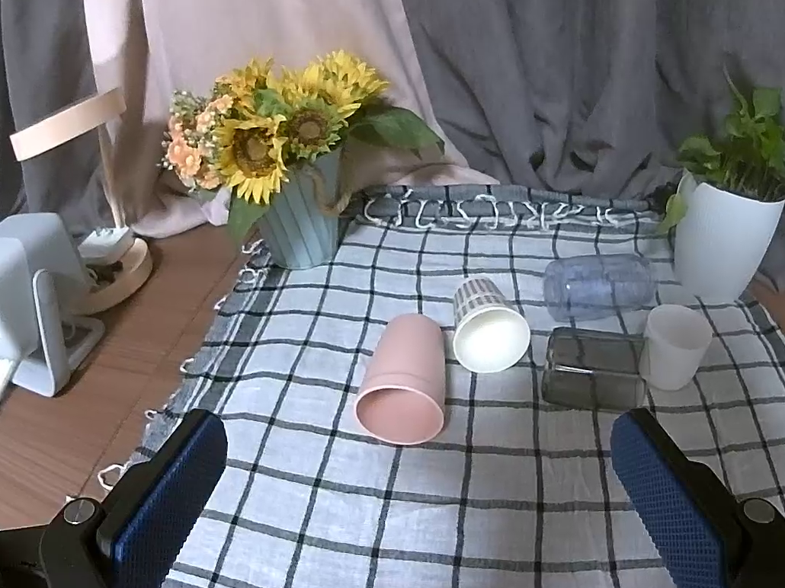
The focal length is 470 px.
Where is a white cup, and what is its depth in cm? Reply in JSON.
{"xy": [676, 347], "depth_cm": 37.9}
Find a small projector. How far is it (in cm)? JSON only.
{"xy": [17, 296], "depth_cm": 37.0}
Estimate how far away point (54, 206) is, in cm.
72.2
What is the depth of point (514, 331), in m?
0.441
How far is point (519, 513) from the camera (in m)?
0.328
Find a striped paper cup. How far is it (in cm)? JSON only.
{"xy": [489, 327], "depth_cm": 43.8}
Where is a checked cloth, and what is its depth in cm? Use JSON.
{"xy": [424, 525], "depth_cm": 32.7}
